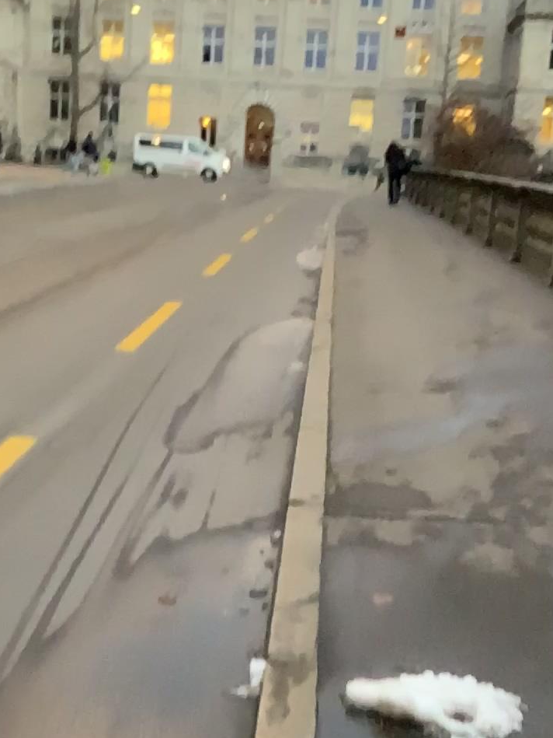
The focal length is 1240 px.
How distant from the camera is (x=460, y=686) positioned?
343 cm

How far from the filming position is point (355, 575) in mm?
4356

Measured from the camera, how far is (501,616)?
3.97m

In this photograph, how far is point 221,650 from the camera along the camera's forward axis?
12.6 feet

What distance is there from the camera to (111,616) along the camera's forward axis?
13.4 ft
